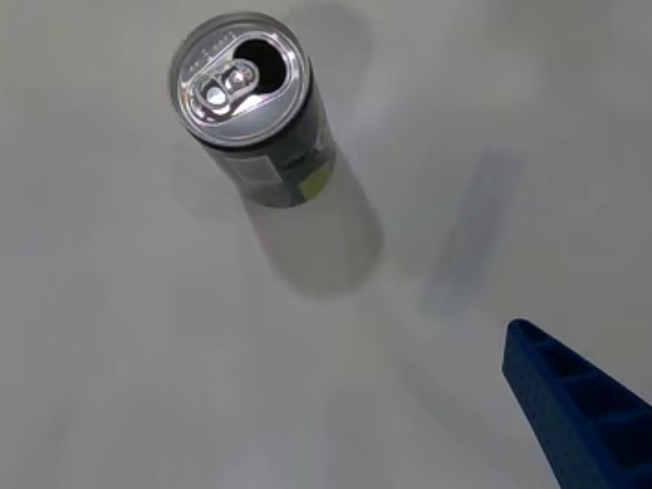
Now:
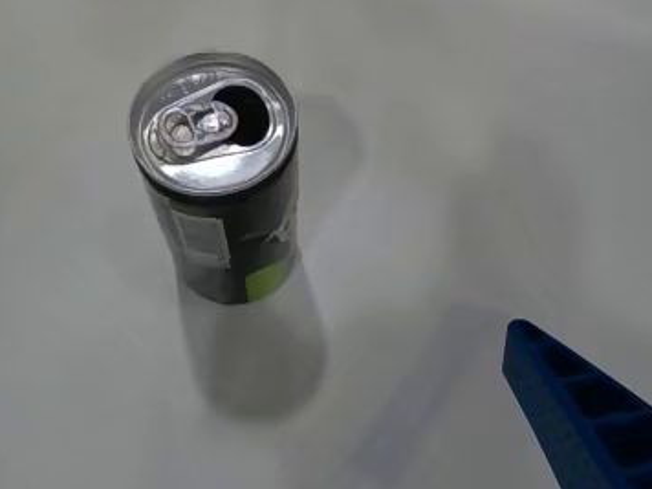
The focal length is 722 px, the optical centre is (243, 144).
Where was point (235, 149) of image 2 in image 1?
[263, 97]
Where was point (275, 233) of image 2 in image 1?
[314, 147]
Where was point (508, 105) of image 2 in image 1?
out of view
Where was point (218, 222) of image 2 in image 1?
[265, 157]
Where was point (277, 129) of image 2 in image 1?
[293, 70]
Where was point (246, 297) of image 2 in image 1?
[303, 198]
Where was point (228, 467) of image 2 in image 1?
[322, 336]
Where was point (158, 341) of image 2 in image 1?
[239, 251]
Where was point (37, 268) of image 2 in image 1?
[122, 215]
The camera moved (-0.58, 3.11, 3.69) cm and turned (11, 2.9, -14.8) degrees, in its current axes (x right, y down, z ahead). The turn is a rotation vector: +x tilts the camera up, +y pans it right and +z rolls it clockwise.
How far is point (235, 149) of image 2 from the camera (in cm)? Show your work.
Same point in image 1: (263, 97)
Lens distortion: small
Corrected for the turn = (263, 97) rotated by (-11, -2.9, 14.8) degrees = (220, 237)
Disparity in y = 237 - 149 = 88 px
Pixels from centre = 237 - 144 = 93 px
Depth = (focal length · move down - pixels from centre · move ahead) / disparity = (722 · 3.11 - 93 · 3.69) / 88 = (2245.42 - 343.17) / 88 = 1902.25 / 88 = 21.6 cm
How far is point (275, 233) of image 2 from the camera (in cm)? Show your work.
Same point in image 1: (314, 147)
Lens distortion: small
Corrected for the turn = (314, 147) rotated by (-11, -2.9, 14.8) degrees = (257, 299)
Disparity in y = 299 - 233 = 66 px
Pixels from centre = 299 - 144 = 155 px
Depth = (focal length · move down - pixels from centre · move ahead) / disparity = (722 · 3.11 - 155 · 3.69) / 66 = (2245.42 - 571.95) / 66 = 1673.47 / 66 = 25.4 cm
